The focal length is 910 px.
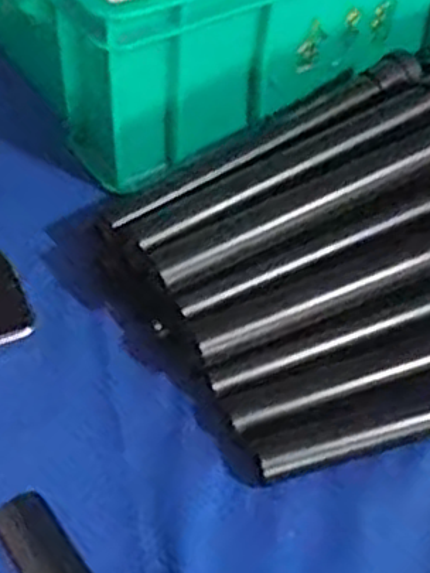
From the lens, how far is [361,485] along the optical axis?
0.474 meters

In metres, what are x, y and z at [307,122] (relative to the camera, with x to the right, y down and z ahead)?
(0.060, -0.106, 0.593)

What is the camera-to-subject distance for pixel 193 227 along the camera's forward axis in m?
0.523

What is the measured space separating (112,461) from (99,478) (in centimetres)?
1.2

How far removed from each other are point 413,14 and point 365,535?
38.8cm

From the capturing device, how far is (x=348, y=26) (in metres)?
0.635

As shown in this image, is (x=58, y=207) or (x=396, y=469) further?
(x=58, y=207)

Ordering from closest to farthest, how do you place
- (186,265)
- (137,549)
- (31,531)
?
1. (31,531)
2. (137,549)
3. (186,265)

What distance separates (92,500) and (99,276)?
14.1cm

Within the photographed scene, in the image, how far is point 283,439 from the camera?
483 mm

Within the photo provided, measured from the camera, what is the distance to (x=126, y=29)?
523 mm

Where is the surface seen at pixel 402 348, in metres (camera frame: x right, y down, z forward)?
(0.106, 0.035, 0.521)

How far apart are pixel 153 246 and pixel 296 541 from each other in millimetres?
175

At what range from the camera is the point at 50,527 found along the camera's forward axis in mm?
382

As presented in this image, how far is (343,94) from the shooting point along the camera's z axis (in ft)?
2.006

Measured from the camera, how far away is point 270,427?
19.11 inches

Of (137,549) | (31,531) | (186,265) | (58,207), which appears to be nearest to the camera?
(31,531)

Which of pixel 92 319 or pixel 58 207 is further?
pixel 58 207

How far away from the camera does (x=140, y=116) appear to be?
0.575m

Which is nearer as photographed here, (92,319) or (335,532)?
(335,532)

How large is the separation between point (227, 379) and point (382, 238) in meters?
0.131

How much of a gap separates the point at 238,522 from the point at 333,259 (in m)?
0.165

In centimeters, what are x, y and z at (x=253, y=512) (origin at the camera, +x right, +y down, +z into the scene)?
(2.0, 11.4, 46.1)
